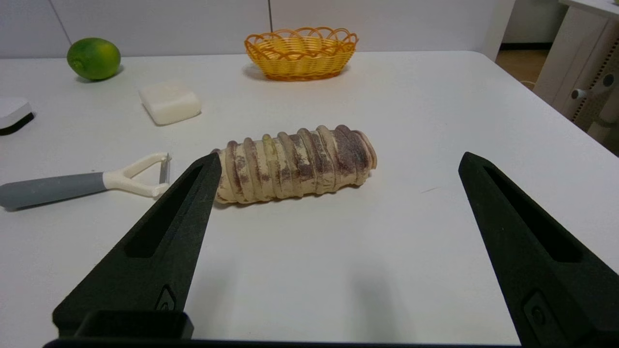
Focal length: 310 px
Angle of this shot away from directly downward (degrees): 52
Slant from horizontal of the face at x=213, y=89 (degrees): 0
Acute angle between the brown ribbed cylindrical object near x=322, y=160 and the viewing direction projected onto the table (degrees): 82
